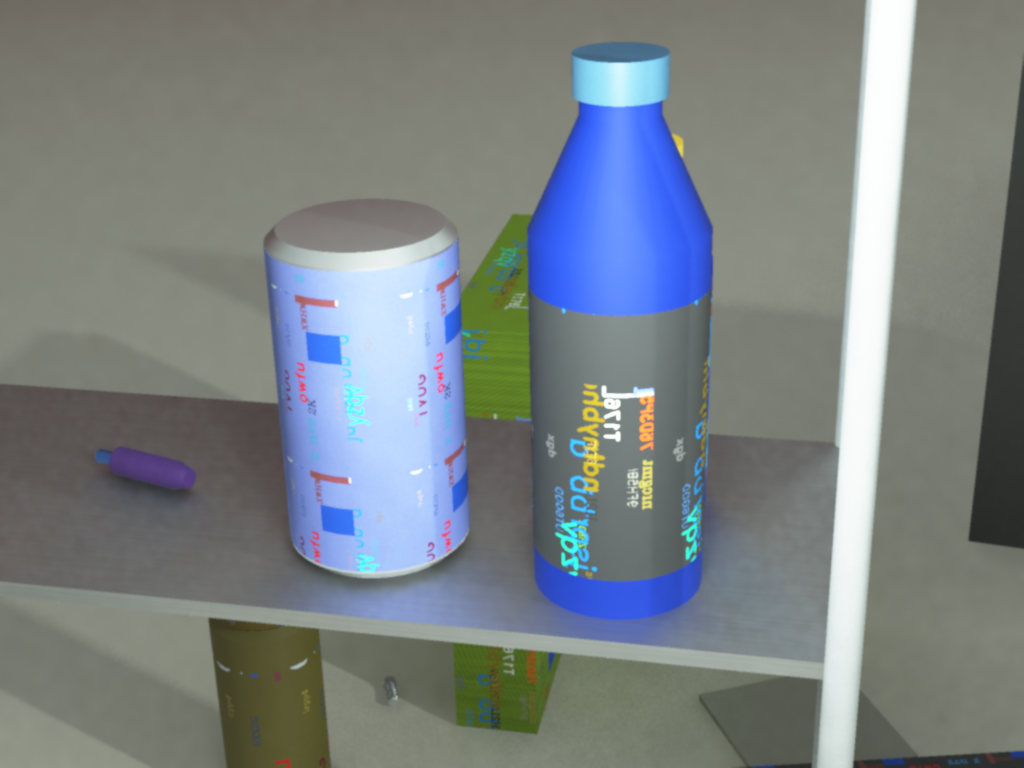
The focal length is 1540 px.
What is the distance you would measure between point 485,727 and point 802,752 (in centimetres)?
19.8

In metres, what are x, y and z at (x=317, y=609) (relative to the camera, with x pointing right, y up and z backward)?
(-0.067, -0.077, -0.527)

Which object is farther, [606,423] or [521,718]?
[521,718]

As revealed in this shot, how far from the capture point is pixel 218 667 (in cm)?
87.3

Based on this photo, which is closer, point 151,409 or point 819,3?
point 151,409

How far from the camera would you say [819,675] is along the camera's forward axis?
49.4cm

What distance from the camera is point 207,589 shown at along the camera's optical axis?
1.775ft

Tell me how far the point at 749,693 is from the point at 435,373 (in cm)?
55.2

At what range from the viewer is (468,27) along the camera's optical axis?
302.2 cm

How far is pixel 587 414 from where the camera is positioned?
0.488 metres

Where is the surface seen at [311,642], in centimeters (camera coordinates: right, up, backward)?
(-11.4, -14.7, -87.3)

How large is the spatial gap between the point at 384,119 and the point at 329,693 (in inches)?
59.11

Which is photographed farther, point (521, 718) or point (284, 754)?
point (521, 718)

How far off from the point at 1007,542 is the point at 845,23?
83.92 inches

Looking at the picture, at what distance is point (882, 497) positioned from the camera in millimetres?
1244

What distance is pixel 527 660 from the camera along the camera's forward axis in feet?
3.116

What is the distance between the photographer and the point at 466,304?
903 mm
